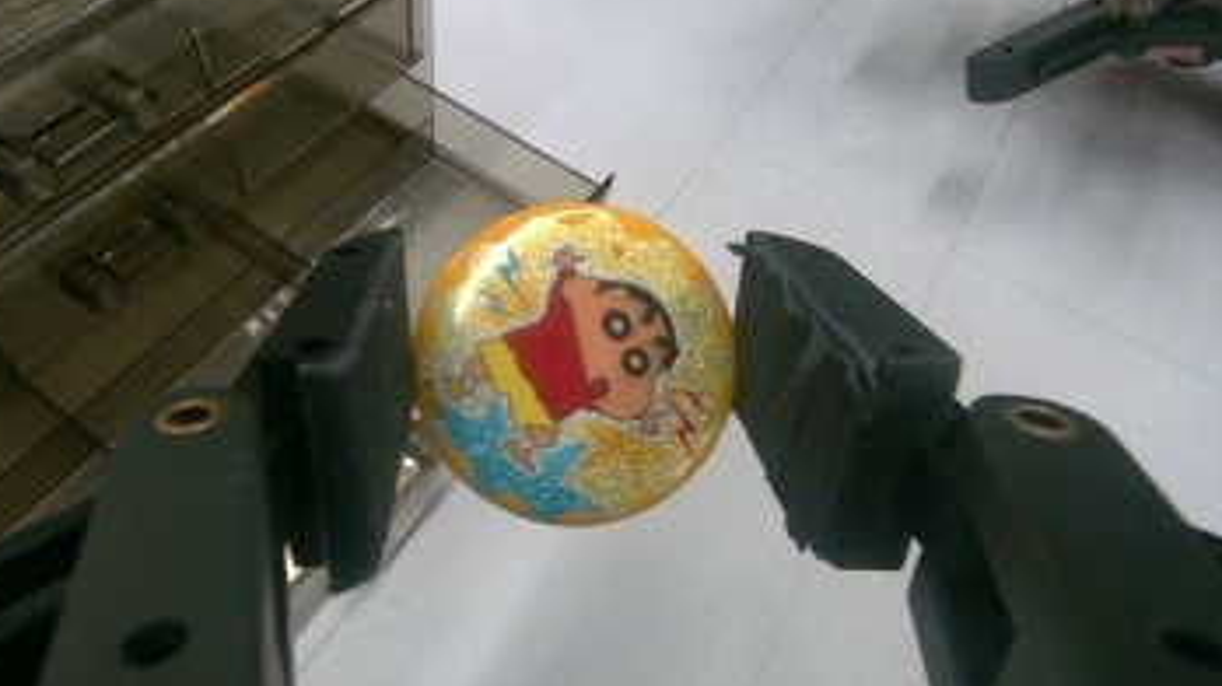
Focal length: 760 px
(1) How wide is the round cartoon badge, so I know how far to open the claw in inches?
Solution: 1.7in
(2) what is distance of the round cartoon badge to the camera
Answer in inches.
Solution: 3.9in
